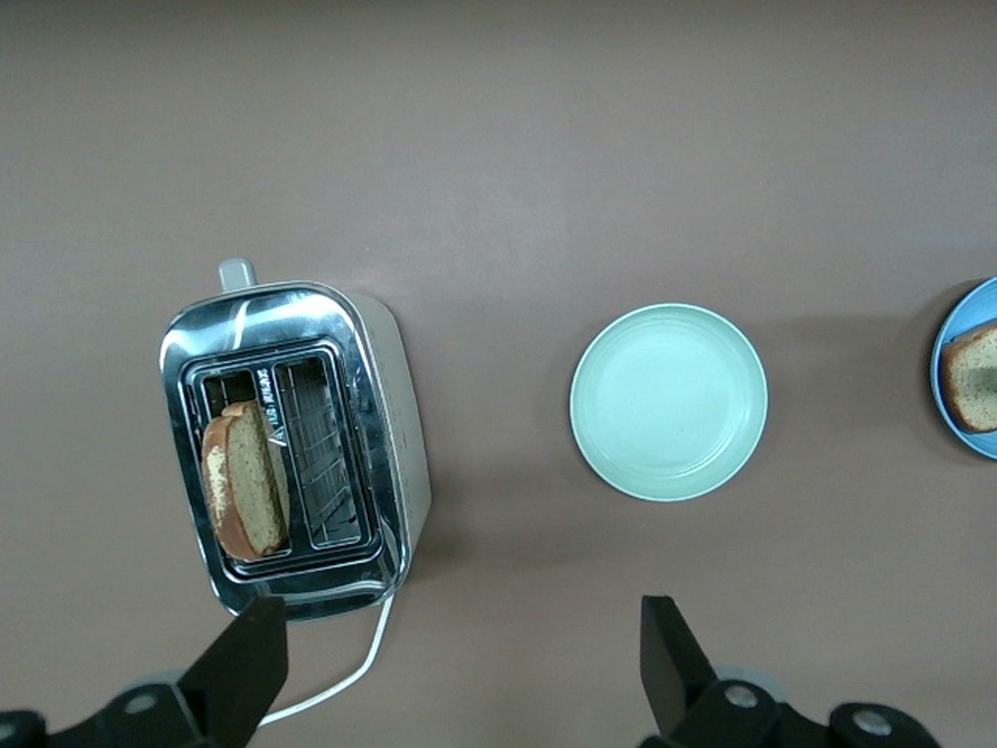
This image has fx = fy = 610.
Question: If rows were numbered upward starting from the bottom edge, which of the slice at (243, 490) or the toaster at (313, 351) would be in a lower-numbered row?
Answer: the slice

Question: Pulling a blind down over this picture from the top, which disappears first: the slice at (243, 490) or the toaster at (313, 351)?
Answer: the toaster

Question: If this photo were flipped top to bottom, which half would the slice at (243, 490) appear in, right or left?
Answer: left

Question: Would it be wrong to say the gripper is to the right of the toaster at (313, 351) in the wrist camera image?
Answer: no

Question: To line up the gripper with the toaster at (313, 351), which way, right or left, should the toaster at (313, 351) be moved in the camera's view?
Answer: right

